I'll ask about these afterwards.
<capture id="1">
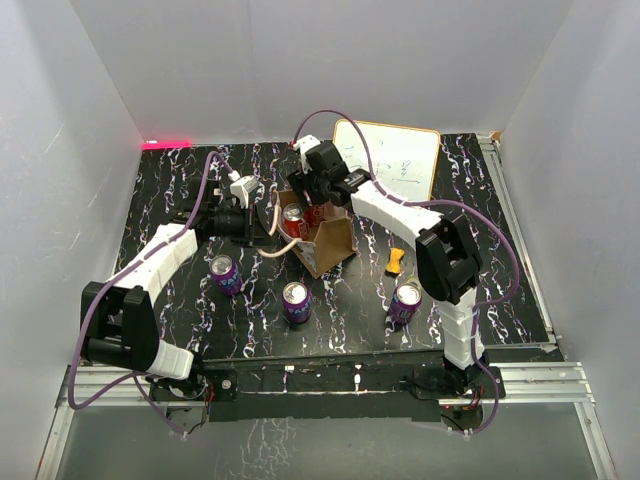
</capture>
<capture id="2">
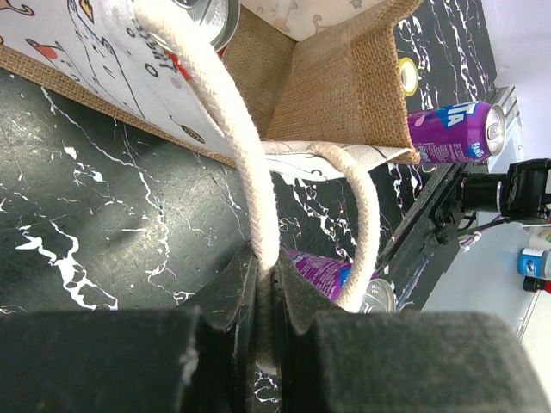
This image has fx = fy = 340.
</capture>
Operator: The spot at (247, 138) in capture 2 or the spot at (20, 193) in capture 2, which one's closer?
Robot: The spot at (247, 138) in capture 2
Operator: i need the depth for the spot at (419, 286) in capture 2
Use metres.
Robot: ~0.50 meters
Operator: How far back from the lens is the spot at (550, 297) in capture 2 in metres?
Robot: ~0.89 meters
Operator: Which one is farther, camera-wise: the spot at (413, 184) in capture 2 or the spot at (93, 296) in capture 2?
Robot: The spot at (413, 184) in capture 2
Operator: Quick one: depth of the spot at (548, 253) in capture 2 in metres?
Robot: ~0.74 meters
